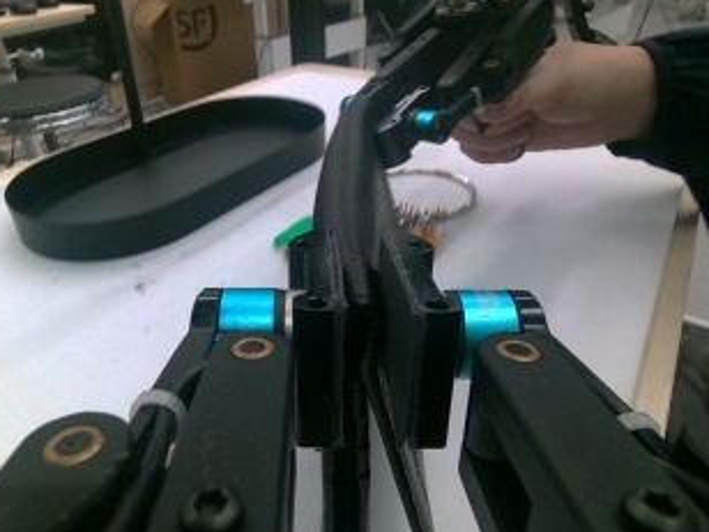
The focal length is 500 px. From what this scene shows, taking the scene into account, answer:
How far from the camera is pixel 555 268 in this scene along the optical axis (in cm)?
32.0

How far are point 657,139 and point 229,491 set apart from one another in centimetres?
36.9

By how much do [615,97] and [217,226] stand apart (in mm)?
272

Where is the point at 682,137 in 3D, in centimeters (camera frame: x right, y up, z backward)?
(20.5, 8.1, -33.0)

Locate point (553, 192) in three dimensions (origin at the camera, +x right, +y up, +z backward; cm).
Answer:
(15.5, 5.8, -40.6)

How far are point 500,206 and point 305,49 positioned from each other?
1273 millimetres

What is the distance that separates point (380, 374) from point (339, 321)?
22 millimetres

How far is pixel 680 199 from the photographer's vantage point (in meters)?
0.399

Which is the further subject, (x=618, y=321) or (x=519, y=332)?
(x=618, y=321)

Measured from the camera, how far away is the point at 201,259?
1.065 feet

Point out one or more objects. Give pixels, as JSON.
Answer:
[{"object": "wallet", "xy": [355, 208]}, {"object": "key ring", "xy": [436, 199]}]

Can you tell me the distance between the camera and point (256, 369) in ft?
0.224

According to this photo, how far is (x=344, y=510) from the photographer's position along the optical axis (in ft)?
0.315

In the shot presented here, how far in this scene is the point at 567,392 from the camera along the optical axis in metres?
0.067

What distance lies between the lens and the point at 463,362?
0.282ft

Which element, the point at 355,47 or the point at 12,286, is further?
the point at 355,47

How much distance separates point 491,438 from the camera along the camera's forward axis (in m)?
0.078
